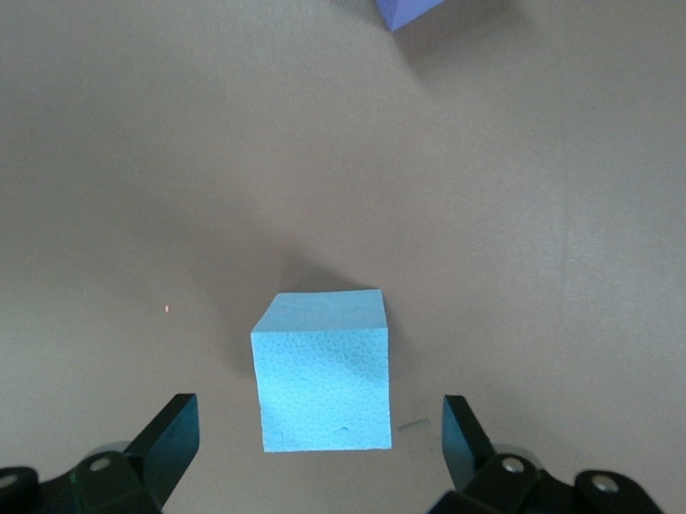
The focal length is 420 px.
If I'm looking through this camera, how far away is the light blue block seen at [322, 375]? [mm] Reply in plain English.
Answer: About 180 millimetres from the camera.
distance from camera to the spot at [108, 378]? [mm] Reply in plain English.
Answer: Roughly 251 millimetres from the viewpoint.
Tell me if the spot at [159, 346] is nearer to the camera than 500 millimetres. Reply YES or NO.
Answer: YES
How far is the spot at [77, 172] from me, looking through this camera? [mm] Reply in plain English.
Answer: That's 225 millimetres.
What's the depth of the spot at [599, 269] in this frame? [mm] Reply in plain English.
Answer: 229 millimetres or so.
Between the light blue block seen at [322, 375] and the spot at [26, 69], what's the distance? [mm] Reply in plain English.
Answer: Somewhere around 219 millimetres.
